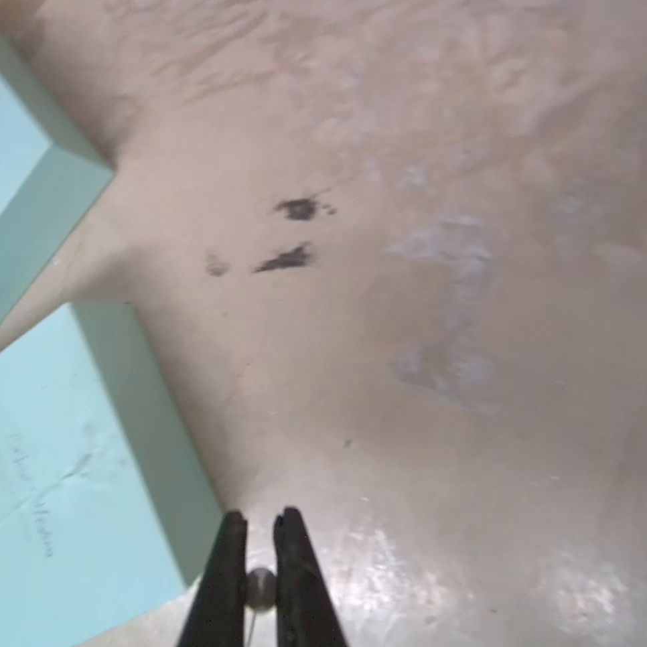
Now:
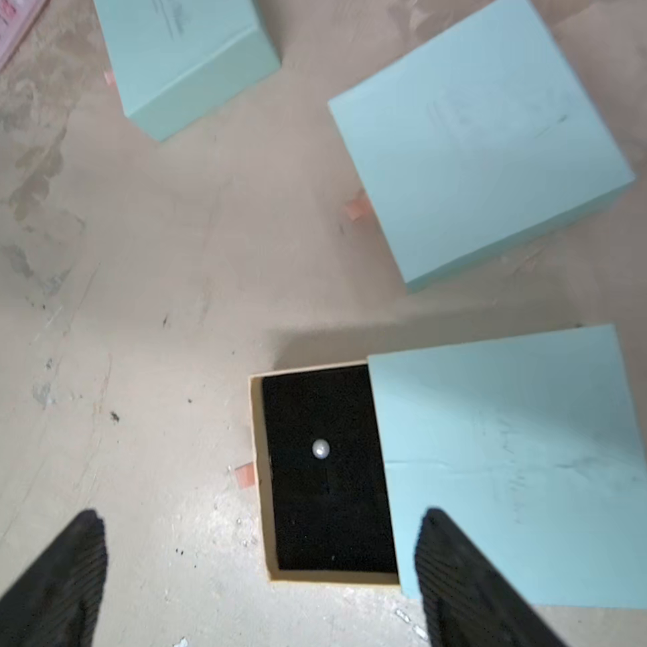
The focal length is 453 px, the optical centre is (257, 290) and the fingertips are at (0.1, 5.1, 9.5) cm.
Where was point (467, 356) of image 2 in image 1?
out of view
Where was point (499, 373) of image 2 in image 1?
[1, 397]
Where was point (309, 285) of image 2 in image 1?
out of view
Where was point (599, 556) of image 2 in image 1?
[117, 561]
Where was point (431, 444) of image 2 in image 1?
out of view
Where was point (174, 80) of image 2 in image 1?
out of view
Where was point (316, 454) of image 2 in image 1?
out of view
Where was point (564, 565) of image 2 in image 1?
[94, 585]
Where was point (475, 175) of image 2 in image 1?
out of view
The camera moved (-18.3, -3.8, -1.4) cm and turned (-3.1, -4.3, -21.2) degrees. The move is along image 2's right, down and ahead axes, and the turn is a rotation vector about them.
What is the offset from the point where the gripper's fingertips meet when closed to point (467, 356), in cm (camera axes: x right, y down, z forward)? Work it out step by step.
In image 1: out of view, so can't triangulate
Estimated depth ≈ 18.9 cm
Right of the camera ≈ 8.8 cm
Down from the camera ≈ 2.6 cm
Offset = (right, down, depth) - fingertips = (8.8, 2.6, 18.9) - (0.1, 5.1, 9.5) = (8.7, -2.5, 9.4) cm
Between the fingers? no
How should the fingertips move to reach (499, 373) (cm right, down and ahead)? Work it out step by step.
In image 1: (1, 397)
Lens distortion: small
Without the rotation = (1, 397) rotated by (3.1, 4.3, 21.2) degrees = (29, 279)
Shift in x = 29 - 499 = -470 px
Pixels from centre = 29 - 257 = -228 px
Depth = (focal length · move right - pixels from centre · move ahead) / shift = (453 · (-18.3) - (-228) · (-1.4)) / (-470) = (-8289.9 - 319.2) / (-470) = -8609.1 / (-470) = 18.3 cm
Right of the camera ≈ 9.8 cm
Down from the camera ≈ 3.1 cm
Offset = (right, down, depth) - fingertips = (9.8, 3.1, 18.3) - (0.1, 5.1, 9.5) = (9.7, -2.0, 8.8) cm
Between the fingers? no
